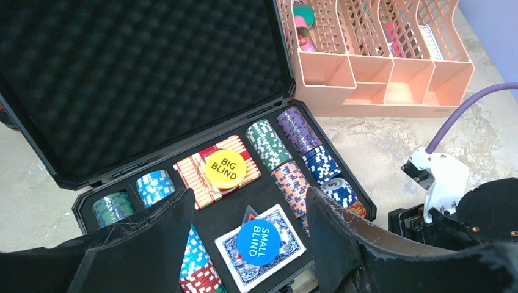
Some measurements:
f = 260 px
> How far must I translate sideways so my jaws align with the yellow BIG BLIND button seen at (225,165)? A rough figure will do. Say it as you would aloud.
left: four centimetres
> What is the separation between the fingertips and the blue round button seen at (258,236)? A rough figure will do. Say it as you would aloud.
seventeen centimetres
> Estimate how much forward motion is left before the fingertips come level with the yellow BIG BLIND button seen at (225,165). A rough figure will do. Say it as you would aloud.
twelve centimetres
